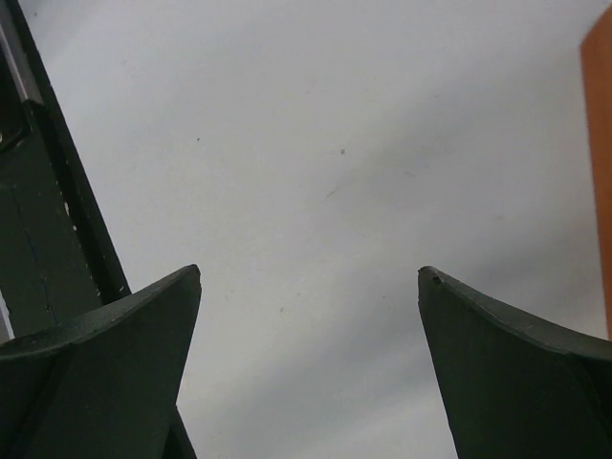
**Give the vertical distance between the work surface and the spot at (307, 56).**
0.0 cm

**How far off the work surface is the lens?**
30.6 cm

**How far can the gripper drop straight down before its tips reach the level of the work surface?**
16.2 cm

